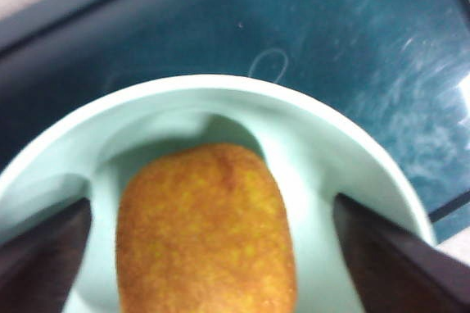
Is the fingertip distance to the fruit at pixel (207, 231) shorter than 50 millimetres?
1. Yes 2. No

1.

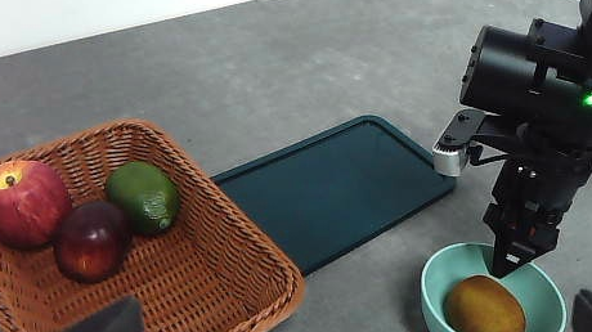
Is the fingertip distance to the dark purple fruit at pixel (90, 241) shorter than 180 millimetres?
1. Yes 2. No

2.

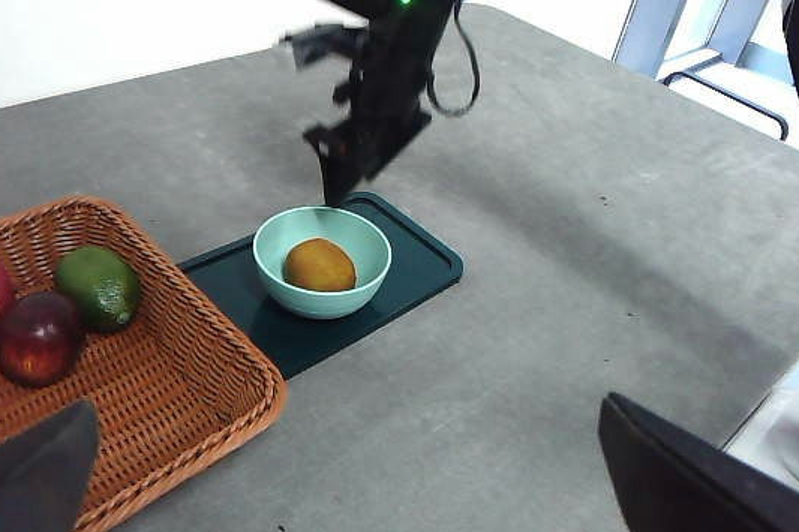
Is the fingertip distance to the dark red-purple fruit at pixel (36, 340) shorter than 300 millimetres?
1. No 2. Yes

1.

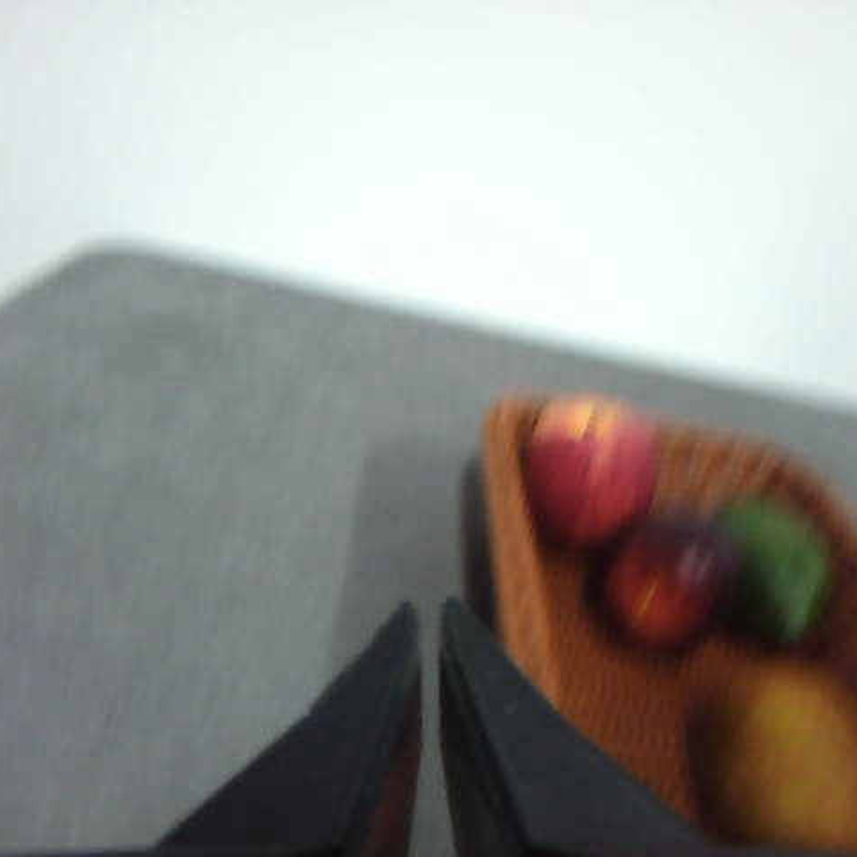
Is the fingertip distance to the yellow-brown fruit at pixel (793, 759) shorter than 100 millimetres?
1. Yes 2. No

2.

